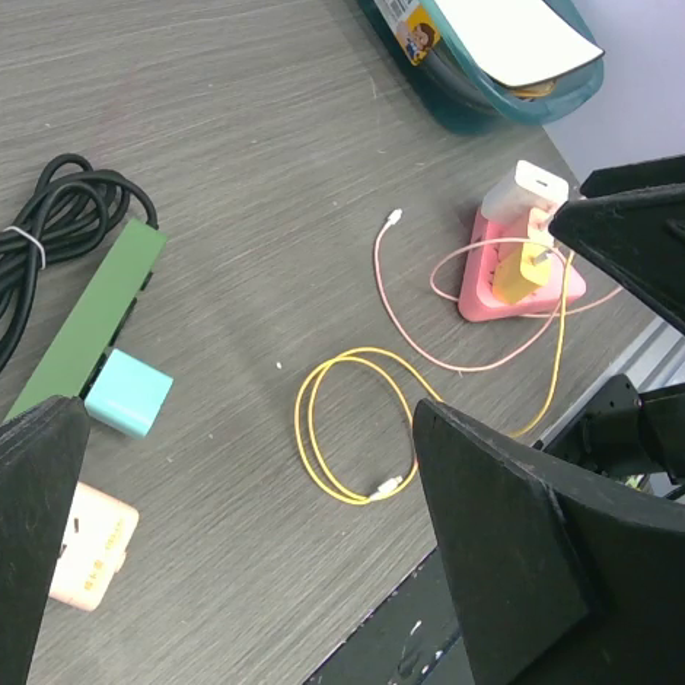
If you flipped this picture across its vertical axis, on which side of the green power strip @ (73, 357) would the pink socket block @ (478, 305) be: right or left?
Left

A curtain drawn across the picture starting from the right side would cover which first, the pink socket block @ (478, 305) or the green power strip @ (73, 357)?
The pink socket block

